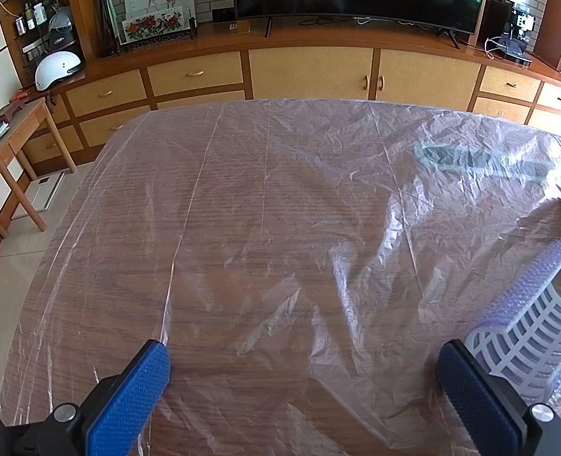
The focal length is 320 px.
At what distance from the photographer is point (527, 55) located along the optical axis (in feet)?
4.760

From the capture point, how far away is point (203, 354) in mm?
111

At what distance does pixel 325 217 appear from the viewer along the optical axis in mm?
152

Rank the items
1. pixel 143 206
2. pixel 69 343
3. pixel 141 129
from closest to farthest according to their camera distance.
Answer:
pixel 69 343, pixel 143 206, pixel 141 129

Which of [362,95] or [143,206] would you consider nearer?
[143,206]

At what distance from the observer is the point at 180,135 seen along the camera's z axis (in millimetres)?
209

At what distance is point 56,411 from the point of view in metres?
0.061

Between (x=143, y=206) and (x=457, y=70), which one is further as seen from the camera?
(x=457, y=70)

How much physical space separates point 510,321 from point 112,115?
176.3 centimetres

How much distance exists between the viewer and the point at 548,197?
0.518ft

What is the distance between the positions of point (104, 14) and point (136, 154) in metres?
1.844

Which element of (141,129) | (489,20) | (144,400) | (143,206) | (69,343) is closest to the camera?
(144,400)

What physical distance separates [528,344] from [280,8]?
1.635 m

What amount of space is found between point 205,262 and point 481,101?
1876 mm

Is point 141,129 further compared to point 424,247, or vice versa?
point 141,129

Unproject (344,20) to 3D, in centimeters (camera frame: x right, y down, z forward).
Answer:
(31.0, -110.5, 143.0)

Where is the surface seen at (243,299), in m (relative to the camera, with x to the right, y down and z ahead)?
(-0.015, 0.028, 0.126)

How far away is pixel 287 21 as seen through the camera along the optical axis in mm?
1434

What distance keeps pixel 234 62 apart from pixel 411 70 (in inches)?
32.59

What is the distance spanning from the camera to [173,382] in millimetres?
104

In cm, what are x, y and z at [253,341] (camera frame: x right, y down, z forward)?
(-1.0, 4.1, 11.4)

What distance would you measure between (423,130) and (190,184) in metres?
0.155

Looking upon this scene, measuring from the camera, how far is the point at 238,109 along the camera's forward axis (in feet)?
0.745
